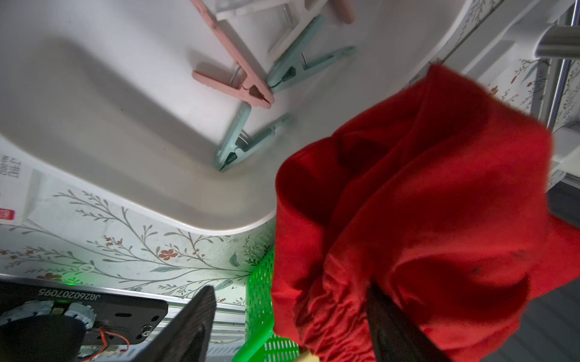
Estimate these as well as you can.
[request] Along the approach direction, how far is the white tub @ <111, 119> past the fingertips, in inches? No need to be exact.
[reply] 3 inches
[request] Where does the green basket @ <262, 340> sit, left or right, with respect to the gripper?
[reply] left
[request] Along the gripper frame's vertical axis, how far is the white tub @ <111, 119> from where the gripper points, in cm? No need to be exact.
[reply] up 6 centimeters
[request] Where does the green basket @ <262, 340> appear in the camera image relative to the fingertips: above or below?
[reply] below
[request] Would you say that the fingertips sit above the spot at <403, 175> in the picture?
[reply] no
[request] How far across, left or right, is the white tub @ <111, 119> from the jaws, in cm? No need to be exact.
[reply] left 11 centimeters
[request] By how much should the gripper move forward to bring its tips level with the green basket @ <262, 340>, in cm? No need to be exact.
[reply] 4 centimeters
